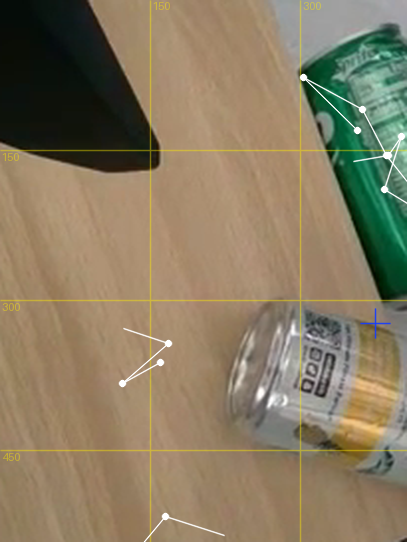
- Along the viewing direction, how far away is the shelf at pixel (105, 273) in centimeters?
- 26.8 centimetres.
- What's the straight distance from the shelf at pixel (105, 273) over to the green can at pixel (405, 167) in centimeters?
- 13.7 centimetres.
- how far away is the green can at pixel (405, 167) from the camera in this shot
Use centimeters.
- 28.0 centimetres.
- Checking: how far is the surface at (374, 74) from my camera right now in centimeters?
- 28.4 centimetres.
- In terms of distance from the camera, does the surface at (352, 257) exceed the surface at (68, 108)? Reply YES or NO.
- YES.
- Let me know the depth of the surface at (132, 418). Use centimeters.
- 26.0 centimetres.
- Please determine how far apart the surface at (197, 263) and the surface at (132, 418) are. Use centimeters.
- 7.0 centimetres.
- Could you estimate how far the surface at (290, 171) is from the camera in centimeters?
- 28.7 centimetres.
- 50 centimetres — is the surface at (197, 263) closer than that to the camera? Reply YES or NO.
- YES.
